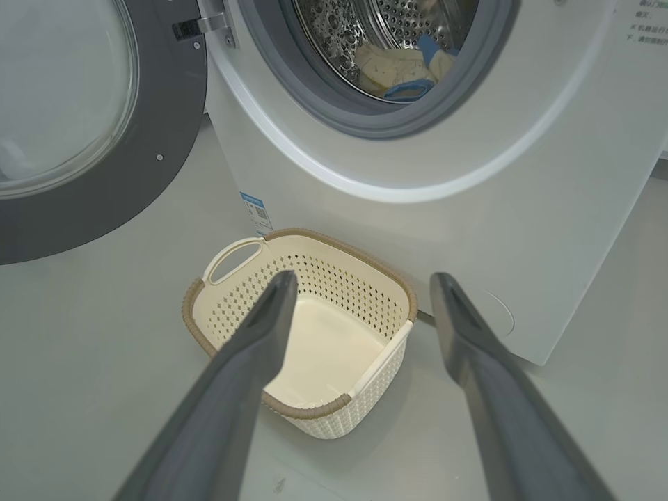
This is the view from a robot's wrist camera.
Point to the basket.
x=321, y=410
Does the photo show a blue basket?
no
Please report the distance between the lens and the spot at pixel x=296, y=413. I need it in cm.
In this image, the depth of the spot at pixel x=296, y=413 is roughly 31.9 cm.
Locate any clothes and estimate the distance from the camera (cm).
x=403, y=70, 44.9 cm
